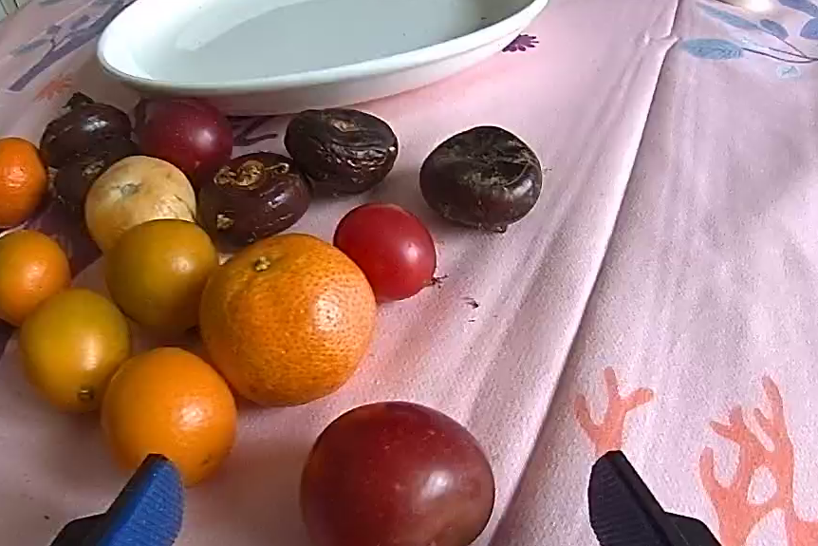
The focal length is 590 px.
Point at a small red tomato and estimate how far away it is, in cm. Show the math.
Position in the image: (386, 241)
Opposite edges: (357, 207), (421, 287)
Size in pixels = √((421 - 357)² + (287 - 207)²) = 102 px
True size ≈ 3.1 cm
Distance from the camera = focal length × true size / size in pixels = 590 × 3.1 / 102 = 17.9 cm
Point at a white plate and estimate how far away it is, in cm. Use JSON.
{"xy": [334, 18], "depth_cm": 32.1}
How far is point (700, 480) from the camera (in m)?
0.13
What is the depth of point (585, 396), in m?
0.15
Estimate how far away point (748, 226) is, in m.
0.18
